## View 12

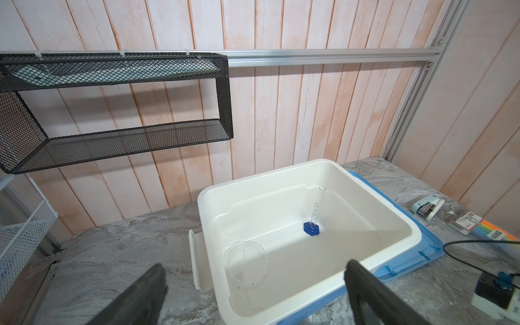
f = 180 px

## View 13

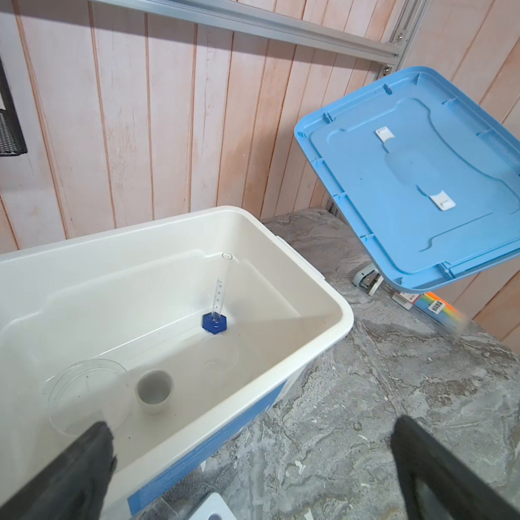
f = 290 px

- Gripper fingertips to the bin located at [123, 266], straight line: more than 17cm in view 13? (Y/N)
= Y
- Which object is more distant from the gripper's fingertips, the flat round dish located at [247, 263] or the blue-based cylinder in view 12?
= blue-based cylinder
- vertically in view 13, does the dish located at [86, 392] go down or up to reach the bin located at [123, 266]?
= up
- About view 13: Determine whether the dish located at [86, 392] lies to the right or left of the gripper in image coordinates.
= left
